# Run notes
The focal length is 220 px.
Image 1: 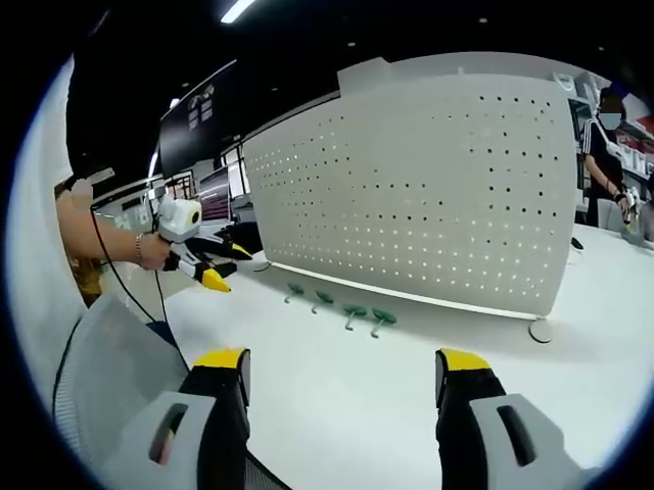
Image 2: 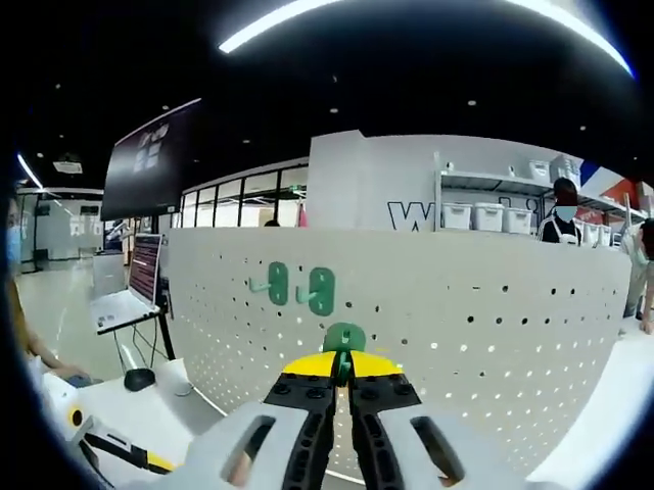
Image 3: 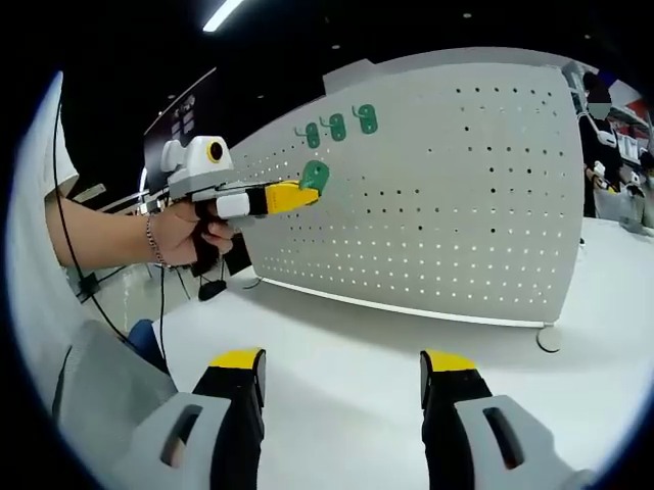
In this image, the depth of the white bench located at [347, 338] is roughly 0.326 meters.
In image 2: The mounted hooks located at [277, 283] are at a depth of 0.213 meters.
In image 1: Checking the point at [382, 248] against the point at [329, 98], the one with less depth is the point at [382, 248].
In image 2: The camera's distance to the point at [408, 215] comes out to 2.501 meters.
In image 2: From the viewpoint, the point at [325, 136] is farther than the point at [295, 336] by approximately 2.559 meters.
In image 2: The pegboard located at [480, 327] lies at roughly 0.138 meters from the camera.
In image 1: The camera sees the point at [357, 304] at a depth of 0.394 meters.
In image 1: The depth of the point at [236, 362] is 0.086 meters.
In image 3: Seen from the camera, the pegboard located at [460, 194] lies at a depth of 0.236 meters.
